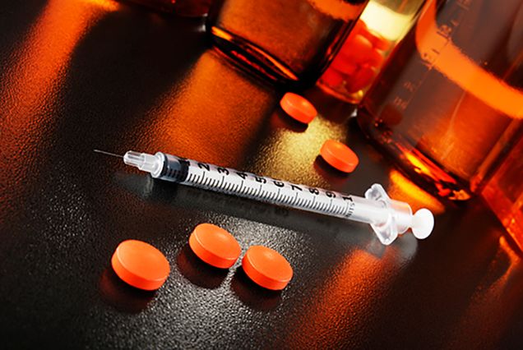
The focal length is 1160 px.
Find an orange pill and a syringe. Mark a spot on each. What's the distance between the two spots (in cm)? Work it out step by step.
Orange pill: at (140, 264), depth ~ 30.8 cm
Syringe: at (289, 194), depth ~ 37.5 cm
Offset in the image plane ~ 4.5 cm
Depth offset = 37.5 - 30.8 = 6.7 cm
Distance = sqrt(offset in the image plane**2 + depth offset**2) = sqrt(4.5**2 + 6.7**2) = 8.1 cm
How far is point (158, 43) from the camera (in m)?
0.446
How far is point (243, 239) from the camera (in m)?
0.351
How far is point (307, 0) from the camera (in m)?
0.440
